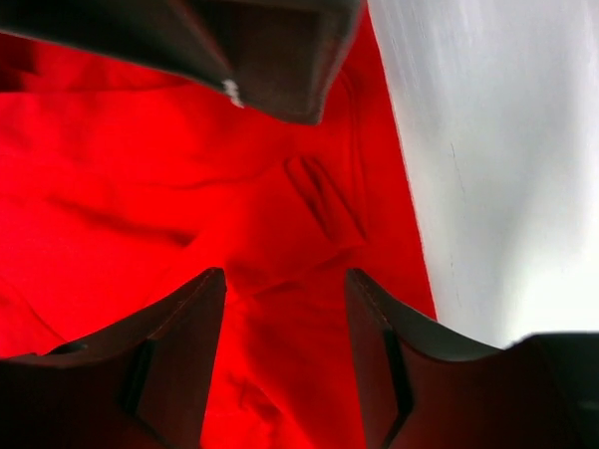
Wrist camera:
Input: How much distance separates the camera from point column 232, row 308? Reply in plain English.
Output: From the viewpoint of this photo, point column 232, row 308 is 7 in away.
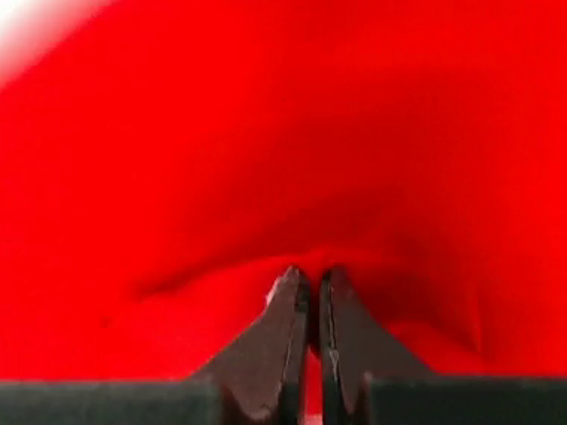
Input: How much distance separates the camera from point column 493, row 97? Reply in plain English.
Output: From the viewpoint of this photo, point column 493, row 97 is 6 in away.
